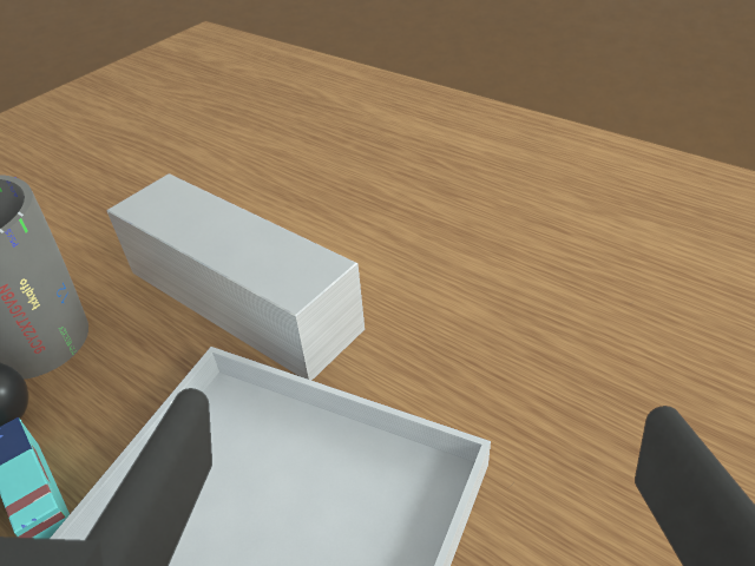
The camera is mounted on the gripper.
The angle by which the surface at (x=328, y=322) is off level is 90°.
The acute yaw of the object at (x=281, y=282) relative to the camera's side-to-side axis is 38°.
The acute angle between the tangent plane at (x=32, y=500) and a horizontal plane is 0°.
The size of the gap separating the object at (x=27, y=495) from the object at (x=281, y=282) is 12.3 centimeters.
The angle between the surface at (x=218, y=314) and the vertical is 0°.
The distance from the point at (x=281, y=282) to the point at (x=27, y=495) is 16.4 centimeters.
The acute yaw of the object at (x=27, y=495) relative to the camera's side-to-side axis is 52°.
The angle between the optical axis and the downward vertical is 47°.
